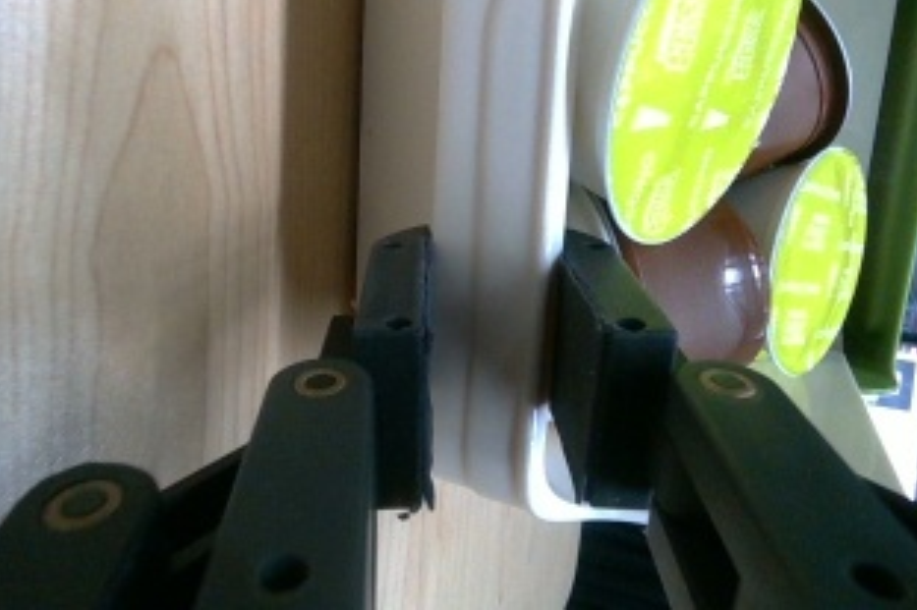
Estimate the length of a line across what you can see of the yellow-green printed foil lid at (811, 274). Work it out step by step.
Physical span ≈ 4.4 cm
Edges: (787, 372), (842, 152)
Span in the image = √((842 - 787)² + (372 - 152)²) = 227 px
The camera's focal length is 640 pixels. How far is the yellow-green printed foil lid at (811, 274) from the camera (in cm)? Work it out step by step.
Depth = focal length · physical span / span in the image = 640 · 4.4 / 227 = 12.4 cm
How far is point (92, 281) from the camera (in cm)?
9.0
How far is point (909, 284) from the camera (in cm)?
18.3
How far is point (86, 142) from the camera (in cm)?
8.6
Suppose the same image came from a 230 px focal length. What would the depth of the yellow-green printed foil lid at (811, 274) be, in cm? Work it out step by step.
Depth = focal length · physical span / span in the image = 230 · 4.4 / 227 = 4.5 cm
